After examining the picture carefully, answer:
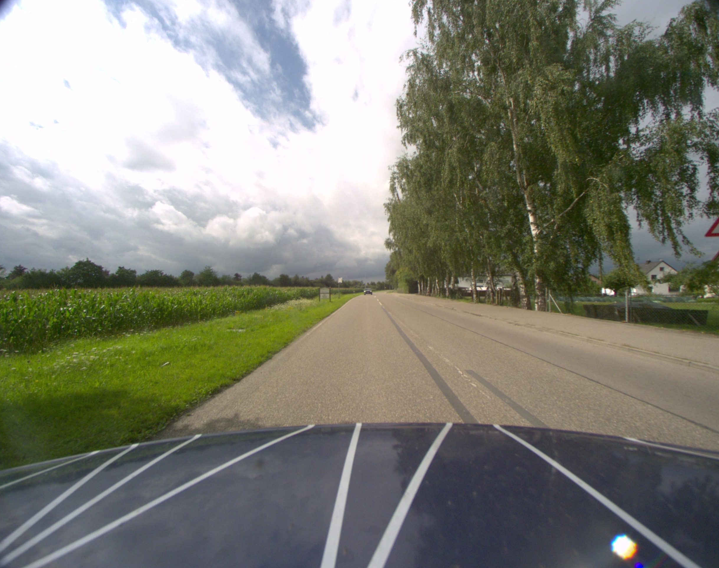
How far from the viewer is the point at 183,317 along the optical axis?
1304 centimetres

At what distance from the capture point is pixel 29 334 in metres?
7.60

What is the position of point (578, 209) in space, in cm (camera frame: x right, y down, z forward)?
(908, -307, 1118)

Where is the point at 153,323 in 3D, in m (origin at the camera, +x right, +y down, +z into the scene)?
(-8.69, 1.68, 11.26)

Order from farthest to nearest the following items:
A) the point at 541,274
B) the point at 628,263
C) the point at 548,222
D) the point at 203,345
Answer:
the point at 541,274
the point at 548,222
the point at 628,263
the point at 203,345

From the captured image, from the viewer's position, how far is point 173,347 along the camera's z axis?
262 inches

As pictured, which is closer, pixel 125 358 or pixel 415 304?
pixel 125 358

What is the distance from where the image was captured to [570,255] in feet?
41.6

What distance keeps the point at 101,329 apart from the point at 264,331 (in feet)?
18.2

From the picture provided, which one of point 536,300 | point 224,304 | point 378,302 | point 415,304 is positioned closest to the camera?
point 536,300

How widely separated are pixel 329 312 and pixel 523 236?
1195cm

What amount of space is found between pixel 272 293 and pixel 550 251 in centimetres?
2030

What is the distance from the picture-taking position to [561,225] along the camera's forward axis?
34.0 feet

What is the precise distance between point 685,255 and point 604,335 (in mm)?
3715

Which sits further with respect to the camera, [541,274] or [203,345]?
[541,274]

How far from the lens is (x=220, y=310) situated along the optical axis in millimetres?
15572

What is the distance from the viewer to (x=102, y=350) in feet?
21.9

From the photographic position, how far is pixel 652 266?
192 ft

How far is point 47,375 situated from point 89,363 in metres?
0.80

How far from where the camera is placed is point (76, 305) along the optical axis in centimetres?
877

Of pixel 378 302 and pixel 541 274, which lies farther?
pixel 378 302

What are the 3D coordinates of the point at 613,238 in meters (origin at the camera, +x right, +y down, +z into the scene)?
(8.81, -1.55, 9.30)

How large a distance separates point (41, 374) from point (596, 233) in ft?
50.1
